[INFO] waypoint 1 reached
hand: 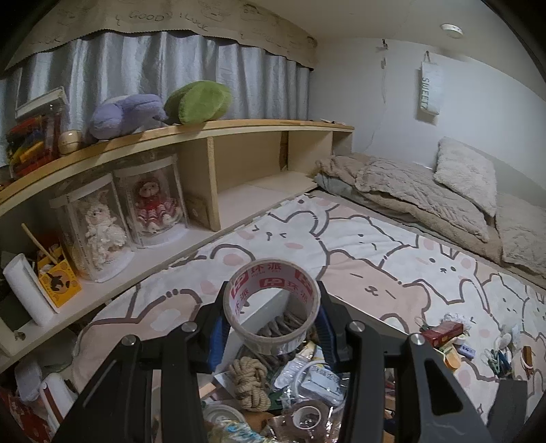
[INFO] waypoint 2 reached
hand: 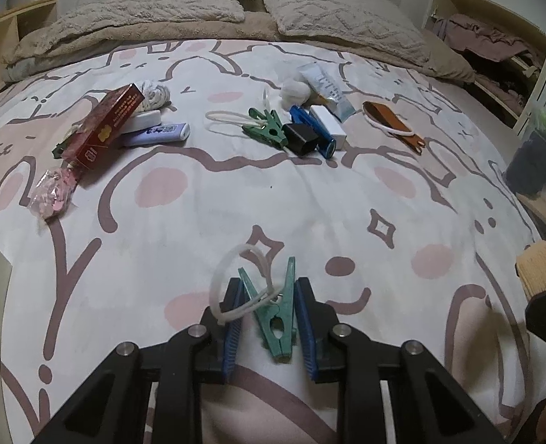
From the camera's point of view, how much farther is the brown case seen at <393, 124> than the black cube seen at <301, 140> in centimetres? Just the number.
8.5

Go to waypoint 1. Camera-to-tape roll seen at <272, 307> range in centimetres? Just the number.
27.2

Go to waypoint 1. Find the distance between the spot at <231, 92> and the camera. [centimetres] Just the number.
73.8

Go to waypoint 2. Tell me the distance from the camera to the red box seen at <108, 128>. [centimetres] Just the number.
16.3

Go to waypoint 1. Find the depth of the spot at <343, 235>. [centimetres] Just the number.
62.2

